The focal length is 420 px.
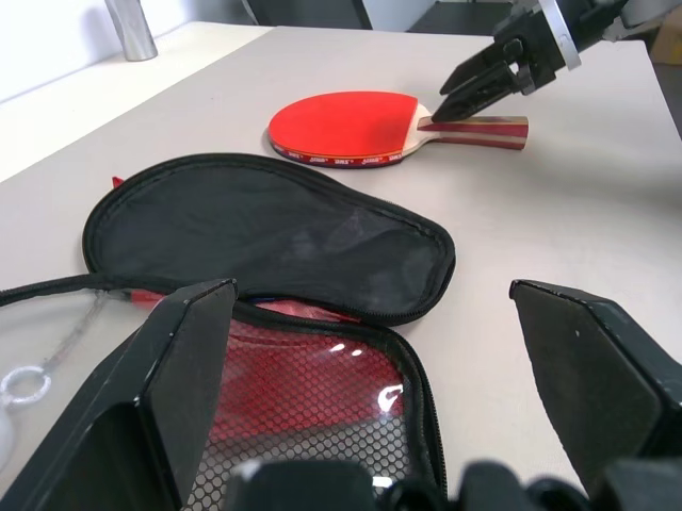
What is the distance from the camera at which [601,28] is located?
12.22 inches

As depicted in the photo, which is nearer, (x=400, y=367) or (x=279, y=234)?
(x=400, y=367)

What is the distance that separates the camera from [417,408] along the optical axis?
201 mm

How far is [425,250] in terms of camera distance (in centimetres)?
28.4

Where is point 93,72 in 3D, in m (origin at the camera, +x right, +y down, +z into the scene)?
(-0.365, -0.275, 0.612)

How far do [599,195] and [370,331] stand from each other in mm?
232

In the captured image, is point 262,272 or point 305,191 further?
point 305,191

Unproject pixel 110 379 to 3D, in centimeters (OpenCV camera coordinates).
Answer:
(-3.4, 1.8, 6.1)

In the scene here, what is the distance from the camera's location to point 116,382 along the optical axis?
6.1cm

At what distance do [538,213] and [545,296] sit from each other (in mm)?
254

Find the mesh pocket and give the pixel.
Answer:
(321, 399)

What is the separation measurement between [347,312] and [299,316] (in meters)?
0.027

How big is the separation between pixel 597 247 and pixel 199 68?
1.812 feet

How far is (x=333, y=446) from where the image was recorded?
0.185m

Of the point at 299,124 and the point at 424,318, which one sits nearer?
the point at 424,318

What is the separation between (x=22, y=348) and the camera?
0.776 ft

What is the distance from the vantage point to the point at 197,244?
0.292 m

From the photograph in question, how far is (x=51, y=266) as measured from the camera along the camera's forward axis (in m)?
0.288
